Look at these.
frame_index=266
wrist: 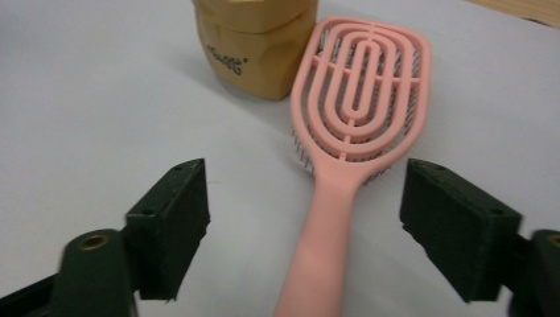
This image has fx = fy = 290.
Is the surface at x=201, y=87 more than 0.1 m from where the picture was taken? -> Yes.
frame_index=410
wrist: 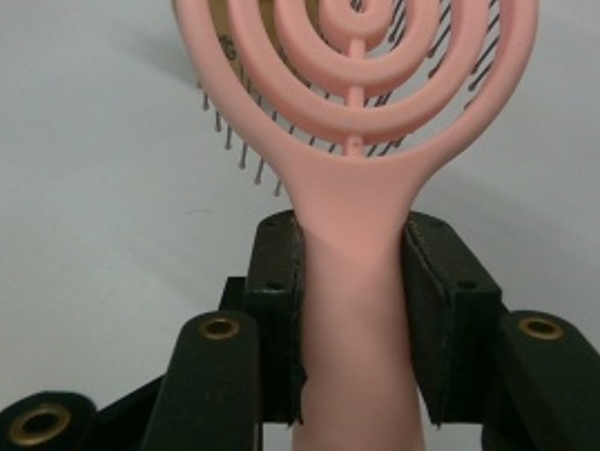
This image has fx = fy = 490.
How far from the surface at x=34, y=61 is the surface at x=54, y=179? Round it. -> About 0.09 m.
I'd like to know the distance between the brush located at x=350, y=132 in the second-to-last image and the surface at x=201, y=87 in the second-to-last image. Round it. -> About 0.13 m.
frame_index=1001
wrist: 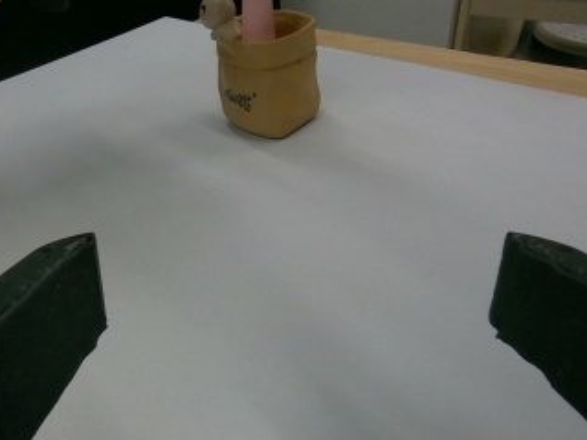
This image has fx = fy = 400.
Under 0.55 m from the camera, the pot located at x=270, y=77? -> Yes.
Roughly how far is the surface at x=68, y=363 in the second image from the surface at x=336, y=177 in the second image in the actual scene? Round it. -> About 0.16 m.
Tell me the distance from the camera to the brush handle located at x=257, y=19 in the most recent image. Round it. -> About 0.29 m.
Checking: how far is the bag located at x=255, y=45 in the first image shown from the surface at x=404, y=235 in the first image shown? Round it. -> About 0.13 m.
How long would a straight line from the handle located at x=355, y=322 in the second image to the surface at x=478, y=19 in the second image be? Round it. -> About 0.06 m.
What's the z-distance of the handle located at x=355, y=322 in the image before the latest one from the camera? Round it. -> About 0.08 m.
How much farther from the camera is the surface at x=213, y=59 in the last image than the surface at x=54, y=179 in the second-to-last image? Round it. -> 0.24 m.
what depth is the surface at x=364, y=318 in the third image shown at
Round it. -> About 0.19 m.
